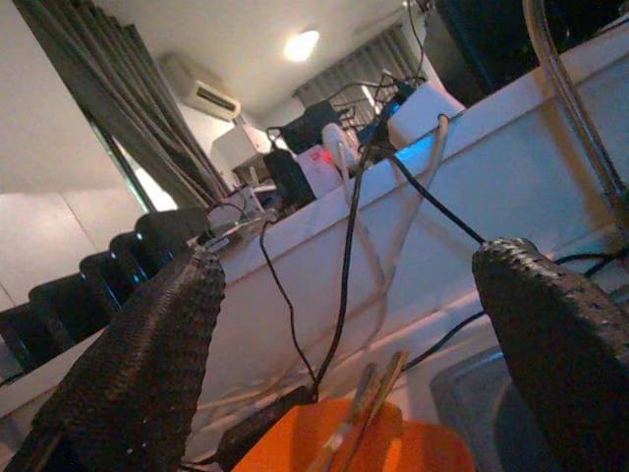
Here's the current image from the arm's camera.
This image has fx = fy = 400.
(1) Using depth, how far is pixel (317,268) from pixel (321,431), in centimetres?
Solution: About 17.8 cm.
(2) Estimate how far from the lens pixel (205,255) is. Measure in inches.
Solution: About 3.7 in.
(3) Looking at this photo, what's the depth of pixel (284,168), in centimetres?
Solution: About 52.4 cm.
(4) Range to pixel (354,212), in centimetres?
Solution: About 41.7 cm.
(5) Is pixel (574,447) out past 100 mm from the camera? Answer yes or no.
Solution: No.
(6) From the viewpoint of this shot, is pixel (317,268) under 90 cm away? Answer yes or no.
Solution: Yes.
